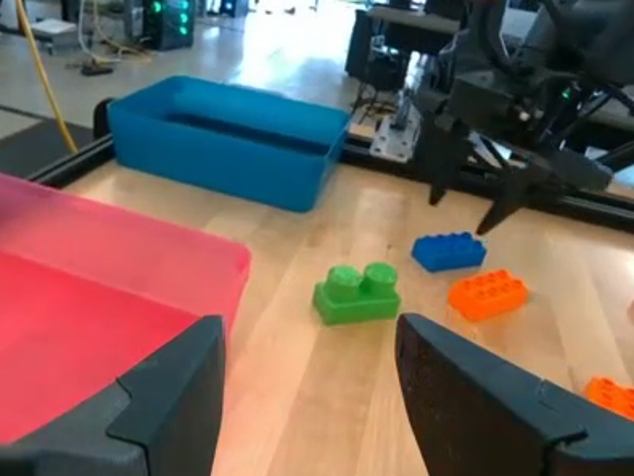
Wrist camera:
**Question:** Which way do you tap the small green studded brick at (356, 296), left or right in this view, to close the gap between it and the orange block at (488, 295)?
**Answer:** right

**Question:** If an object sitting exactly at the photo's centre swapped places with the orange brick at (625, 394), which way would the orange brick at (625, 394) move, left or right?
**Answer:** left

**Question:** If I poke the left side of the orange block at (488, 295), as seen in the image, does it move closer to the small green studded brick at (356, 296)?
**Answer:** no

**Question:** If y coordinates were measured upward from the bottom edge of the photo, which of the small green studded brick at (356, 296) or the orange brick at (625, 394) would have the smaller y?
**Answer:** the orange brick

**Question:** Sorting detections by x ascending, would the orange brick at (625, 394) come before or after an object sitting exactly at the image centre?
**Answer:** after

